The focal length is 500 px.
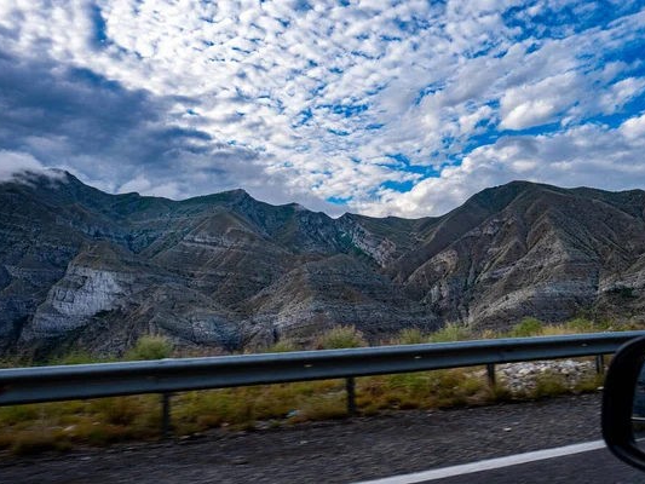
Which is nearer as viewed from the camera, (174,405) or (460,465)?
(460,465)

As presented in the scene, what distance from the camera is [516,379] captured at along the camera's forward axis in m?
7.39

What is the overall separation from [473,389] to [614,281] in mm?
83754

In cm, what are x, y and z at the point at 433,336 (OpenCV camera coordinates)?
(223, 190, 1002)

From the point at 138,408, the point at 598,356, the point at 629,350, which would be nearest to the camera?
the point at 629,350

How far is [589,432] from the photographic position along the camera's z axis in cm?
486

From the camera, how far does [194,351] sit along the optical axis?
883cm

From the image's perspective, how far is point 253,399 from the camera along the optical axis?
608 cm

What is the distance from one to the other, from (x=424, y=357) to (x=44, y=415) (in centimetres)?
430

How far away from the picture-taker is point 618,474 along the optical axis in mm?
3686

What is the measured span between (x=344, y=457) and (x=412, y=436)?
94 centimetres

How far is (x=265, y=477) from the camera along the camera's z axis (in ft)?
12.9

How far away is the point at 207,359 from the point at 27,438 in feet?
5.77

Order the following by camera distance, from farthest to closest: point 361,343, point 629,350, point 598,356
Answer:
point 361,343 → point 598,356 → point 629,350

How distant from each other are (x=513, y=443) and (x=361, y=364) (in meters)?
1.91

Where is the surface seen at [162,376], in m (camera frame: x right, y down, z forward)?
(-1.64, 1.39, 5.25)

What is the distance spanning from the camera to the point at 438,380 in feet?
22.6

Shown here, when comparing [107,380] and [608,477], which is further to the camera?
[107,380]

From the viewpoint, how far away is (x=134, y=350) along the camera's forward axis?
8512 millimetres

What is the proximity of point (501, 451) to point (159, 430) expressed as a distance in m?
3.42

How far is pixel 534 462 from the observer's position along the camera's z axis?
402 centimetres

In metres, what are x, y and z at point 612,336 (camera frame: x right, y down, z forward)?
(4.16, 1.36, 7.09)

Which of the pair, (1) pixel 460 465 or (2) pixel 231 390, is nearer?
(1) pixel 460 465
